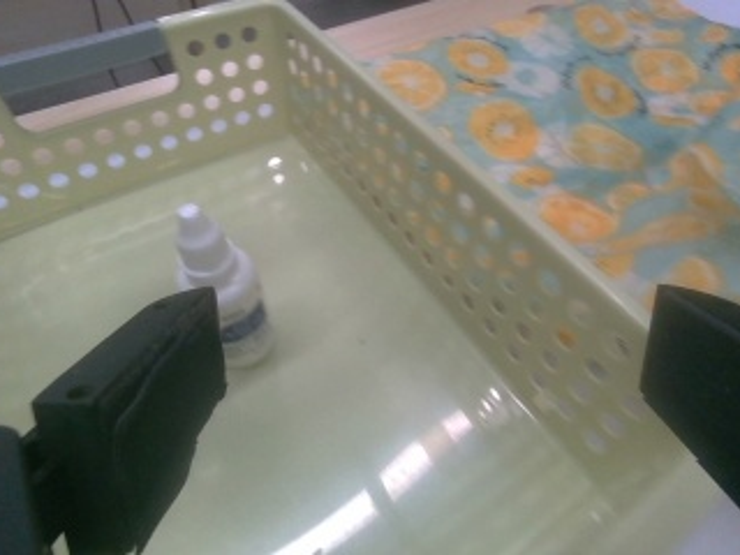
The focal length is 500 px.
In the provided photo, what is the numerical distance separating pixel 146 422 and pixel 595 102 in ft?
1.182

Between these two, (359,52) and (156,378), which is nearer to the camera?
(156,378)

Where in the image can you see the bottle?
(223,287)

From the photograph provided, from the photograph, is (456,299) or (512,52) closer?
(456,299)

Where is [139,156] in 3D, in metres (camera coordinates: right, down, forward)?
(-0.129, -0.068, 0.284)

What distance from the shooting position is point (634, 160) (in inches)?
12.30

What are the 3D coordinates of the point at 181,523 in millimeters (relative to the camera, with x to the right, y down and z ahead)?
(-70, 91, 187)

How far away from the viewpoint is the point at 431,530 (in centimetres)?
18.8

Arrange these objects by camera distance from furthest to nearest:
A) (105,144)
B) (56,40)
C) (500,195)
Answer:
(56,40), (105,144), (500,195)

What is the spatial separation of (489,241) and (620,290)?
0.175 ft

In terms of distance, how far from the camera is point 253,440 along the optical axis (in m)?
0.208

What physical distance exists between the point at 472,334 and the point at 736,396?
0.159m

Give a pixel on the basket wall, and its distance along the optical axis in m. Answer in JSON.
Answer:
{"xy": [449, 218], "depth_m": 0.209}

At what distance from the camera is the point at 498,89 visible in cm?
33.4

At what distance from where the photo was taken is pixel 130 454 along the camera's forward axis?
6.3cm

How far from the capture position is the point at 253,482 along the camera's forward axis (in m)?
0.198

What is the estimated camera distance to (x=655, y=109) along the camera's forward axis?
1.135ft

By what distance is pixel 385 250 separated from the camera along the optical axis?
26.6 centimetres

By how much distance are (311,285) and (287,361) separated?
1.69 inches
